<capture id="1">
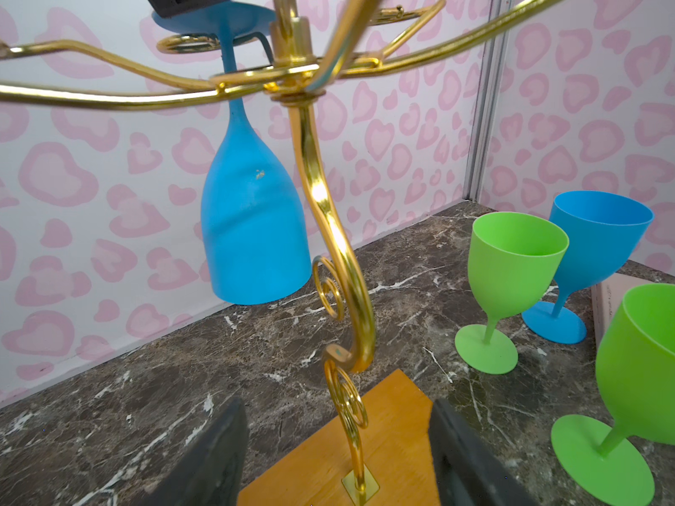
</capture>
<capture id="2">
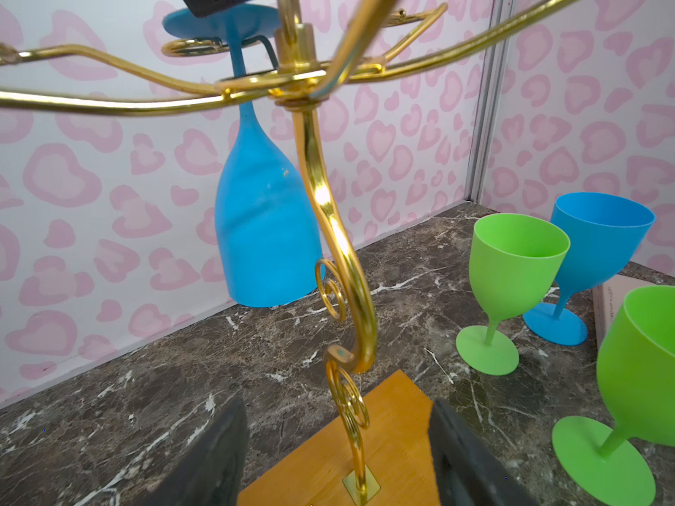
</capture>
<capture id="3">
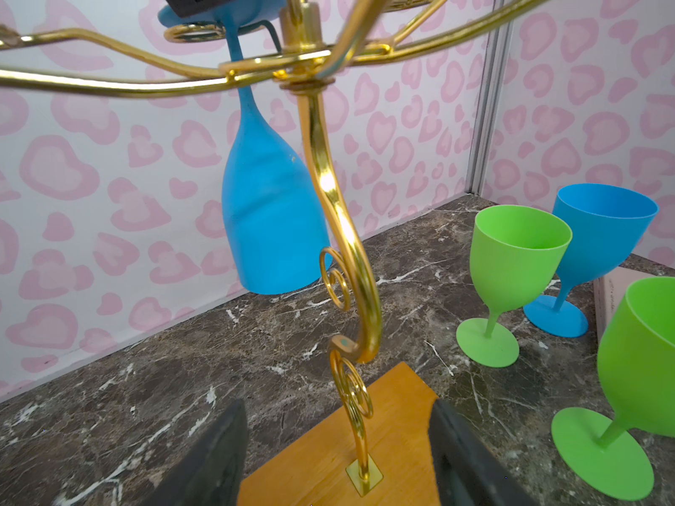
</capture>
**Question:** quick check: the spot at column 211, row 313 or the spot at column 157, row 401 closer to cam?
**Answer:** the spot at column 157, row 401

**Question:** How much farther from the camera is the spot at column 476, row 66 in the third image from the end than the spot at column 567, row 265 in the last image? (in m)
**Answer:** 0.293 metres

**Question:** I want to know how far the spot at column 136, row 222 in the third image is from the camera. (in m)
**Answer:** approx. 0.410 metres

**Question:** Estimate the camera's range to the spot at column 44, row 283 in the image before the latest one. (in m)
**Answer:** approx. 0.379 metres

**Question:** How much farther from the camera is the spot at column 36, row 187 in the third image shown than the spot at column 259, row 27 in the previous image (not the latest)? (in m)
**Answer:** 0.190 metres

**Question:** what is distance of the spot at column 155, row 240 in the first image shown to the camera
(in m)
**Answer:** approx. 0.429 metres

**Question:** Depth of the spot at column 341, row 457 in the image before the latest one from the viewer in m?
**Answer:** approx. 0.275 metres

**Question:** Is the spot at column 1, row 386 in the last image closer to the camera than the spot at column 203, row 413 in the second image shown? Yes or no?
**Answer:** no

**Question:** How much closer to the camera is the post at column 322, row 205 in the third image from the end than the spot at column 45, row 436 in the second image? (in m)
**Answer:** 0.244 metres

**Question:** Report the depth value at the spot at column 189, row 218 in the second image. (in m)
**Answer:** approx. 0.443 metres

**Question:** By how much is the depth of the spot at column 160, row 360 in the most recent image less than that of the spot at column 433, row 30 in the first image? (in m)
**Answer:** 0.133 metres

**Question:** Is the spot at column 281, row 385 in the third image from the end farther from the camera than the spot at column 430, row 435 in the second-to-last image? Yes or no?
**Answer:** yes

